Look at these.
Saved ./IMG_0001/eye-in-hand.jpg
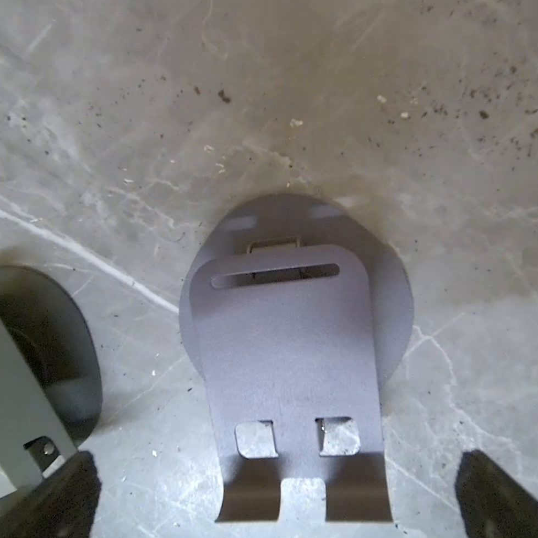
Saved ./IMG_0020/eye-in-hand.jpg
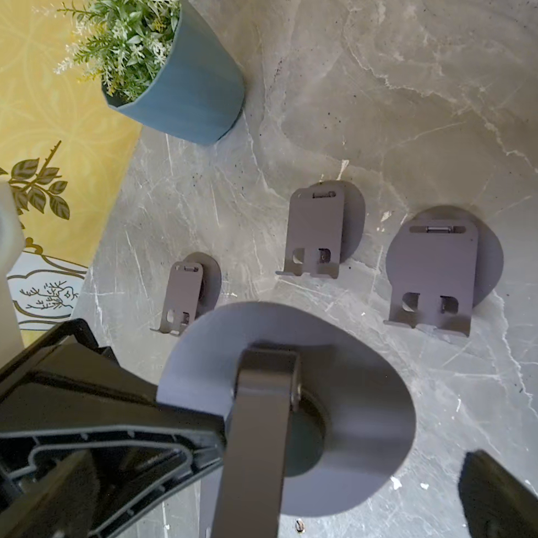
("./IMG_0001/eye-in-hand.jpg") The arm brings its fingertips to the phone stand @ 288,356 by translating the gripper 0 centimetres to the right, 1 centimetre up and 3 centimetres forward.
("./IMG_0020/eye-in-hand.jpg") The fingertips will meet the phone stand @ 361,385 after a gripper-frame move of 3 centimetres to the right, 1 centimetre up and 2 centimetres forward.
